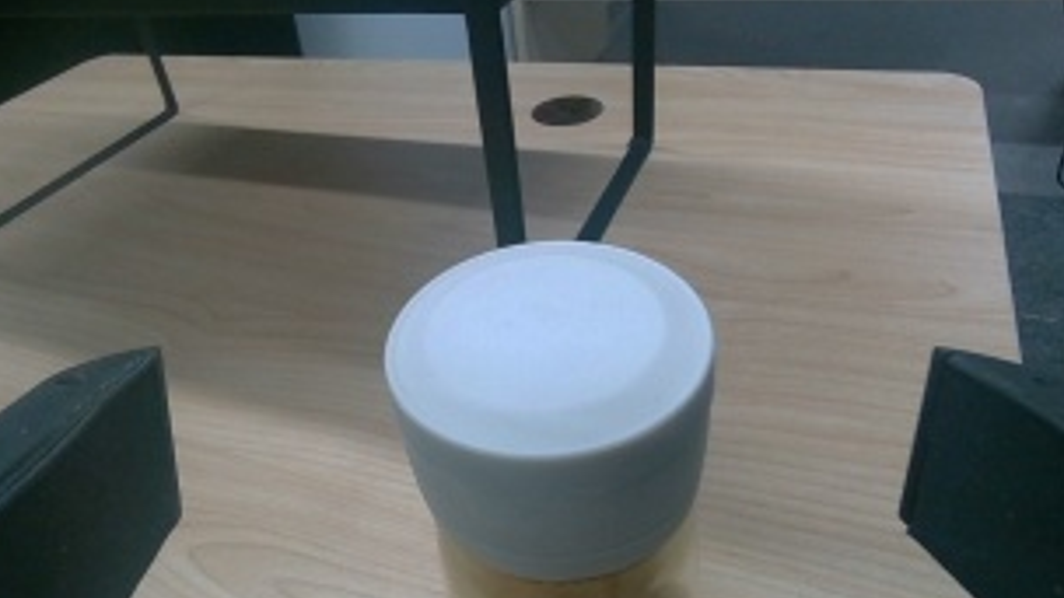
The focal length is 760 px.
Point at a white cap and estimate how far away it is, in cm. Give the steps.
Location: (551, 340)
Opposite edges: (551, 243), (551, 578)
Apparent size = 578 - 243 = 335 px
Real size ≈ 8.3 cm
Distance = focal length * real size / apparent size = 760 * 8.3 / 335 = 18.8 cm
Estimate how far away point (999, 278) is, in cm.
41.4
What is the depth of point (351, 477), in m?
0.37
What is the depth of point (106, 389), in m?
0.08
